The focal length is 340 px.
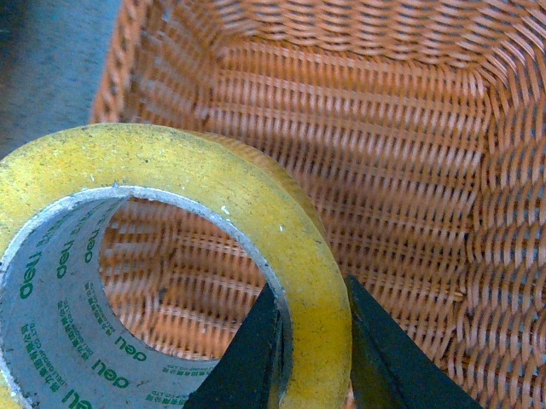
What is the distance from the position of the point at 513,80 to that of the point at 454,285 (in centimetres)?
12.1

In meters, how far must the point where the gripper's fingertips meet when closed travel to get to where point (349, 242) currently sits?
0.104

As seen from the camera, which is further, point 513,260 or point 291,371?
point 513,260

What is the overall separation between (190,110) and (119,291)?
11.1cm

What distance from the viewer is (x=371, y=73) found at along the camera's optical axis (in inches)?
8.23

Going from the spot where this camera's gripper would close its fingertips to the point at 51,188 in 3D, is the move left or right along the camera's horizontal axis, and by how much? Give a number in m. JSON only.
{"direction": "left", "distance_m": 0.060}

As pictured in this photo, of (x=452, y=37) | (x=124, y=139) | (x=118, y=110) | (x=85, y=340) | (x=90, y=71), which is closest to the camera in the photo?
(x=124, y=139)

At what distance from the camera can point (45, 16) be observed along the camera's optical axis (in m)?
0.244

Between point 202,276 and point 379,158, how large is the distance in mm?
126

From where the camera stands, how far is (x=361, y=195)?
201 millimetres

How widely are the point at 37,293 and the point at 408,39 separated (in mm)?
217

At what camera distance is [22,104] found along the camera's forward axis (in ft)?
0.775

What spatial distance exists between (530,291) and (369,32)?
0.163 m

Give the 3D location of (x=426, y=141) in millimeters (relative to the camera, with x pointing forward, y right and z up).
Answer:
(200, 90, 40)

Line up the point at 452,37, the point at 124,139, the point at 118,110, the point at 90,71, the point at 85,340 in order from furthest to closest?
the point at 90,71 > the point at 452,37 > the point at 118,110 > the point at 85,340 > the point at 124,139

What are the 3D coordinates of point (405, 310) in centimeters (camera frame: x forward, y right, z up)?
(19.1, 7.5, -5.8)

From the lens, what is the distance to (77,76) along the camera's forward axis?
236 millimetres

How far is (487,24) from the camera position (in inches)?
7.19

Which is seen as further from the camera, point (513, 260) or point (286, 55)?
point (286, 55)

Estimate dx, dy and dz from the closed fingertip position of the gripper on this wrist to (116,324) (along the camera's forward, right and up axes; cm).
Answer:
(3.0, -6.8, -2.2)

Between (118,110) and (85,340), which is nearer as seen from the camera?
(85,340)

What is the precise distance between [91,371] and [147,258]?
0.282ft

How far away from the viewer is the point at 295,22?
0.205 metres

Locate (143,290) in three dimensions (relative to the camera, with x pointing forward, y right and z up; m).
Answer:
(0.192, -0.074, -0.047)

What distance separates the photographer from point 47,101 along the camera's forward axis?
0.235 metres

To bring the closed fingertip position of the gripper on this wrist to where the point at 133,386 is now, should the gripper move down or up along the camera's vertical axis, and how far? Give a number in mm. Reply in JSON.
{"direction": "down", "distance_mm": 38}

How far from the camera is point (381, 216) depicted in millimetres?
198
